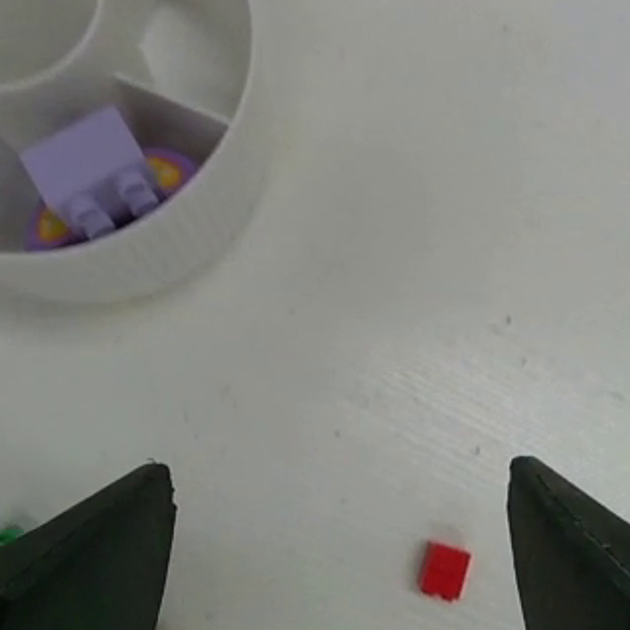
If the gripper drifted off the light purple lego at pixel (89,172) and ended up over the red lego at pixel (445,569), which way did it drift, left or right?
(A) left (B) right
(B) right

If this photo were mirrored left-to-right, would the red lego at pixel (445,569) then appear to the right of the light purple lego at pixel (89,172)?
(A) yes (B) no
(B) no

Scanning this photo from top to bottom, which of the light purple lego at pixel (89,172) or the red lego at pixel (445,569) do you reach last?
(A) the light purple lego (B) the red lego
(B) the red lego

